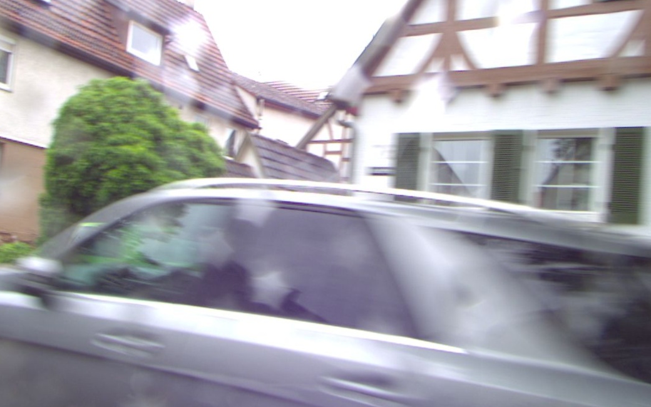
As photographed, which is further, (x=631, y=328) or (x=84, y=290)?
(x=84, y=290)

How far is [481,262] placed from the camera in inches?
81.6

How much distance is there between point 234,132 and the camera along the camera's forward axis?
25.5 m

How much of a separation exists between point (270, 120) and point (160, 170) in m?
15.0

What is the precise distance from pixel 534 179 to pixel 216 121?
51.8 ft

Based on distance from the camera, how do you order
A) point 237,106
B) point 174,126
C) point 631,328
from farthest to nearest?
point 237,106 → point 174,126 → point 631,328

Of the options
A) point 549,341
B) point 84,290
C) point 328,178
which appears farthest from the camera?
point 328,178

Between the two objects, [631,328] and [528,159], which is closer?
[631,328]

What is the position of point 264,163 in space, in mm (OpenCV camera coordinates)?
(-1646, -1018, 16650)

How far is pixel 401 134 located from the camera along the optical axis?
33.6 feet

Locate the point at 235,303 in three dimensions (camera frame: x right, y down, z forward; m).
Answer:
(-0.37, 0.39, 2.47)

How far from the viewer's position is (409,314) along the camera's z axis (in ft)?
6.76

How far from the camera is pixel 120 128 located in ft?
37.8

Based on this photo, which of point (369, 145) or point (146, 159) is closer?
point (369, 145)

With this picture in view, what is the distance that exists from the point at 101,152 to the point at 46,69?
729cm

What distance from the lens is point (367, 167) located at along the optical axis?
34.7 feet

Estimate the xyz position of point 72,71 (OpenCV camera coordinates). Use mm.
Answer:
(-7292, -3644, 17773)

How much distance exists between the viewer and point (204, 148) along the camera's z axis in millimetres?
13594

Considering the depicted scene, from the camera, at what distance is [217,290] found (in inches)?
98.6

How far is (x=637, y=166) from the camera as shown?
871 cm

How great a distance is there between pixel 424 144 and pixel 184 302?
7.96 metres

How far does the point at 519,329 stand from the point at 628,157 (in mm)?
7719

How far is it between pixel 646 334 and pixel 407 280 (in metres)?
0.74
